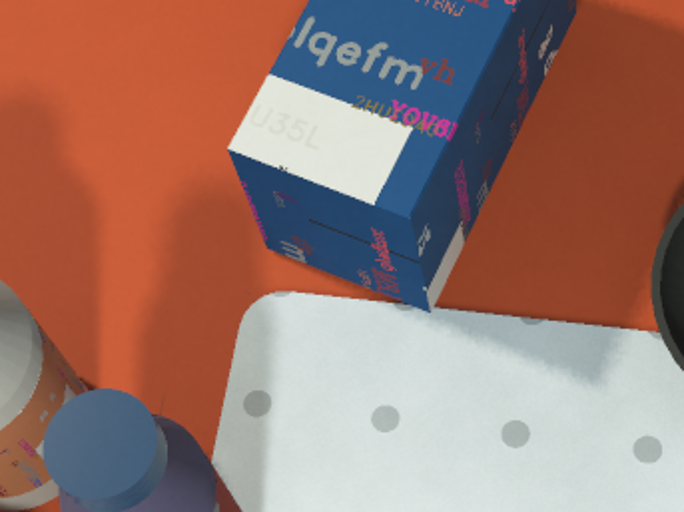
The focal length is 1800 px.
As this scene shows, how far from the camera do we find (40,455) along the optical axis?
22.45 inches

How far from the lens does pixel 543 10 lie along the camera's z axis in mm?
599

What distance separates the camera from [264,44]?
0.661 meters

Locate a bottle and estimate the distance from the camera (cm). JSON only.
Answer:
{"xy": [150, 507], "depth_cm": 48.4}

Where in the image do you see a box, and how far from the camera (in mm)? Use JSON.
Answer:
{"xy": [411, 70], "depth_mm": 558}

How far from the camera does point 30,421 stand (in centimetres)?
55.1

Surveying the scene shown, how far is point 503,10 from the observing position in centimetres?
56.3

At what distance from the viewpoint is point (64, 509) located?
19.64 inches
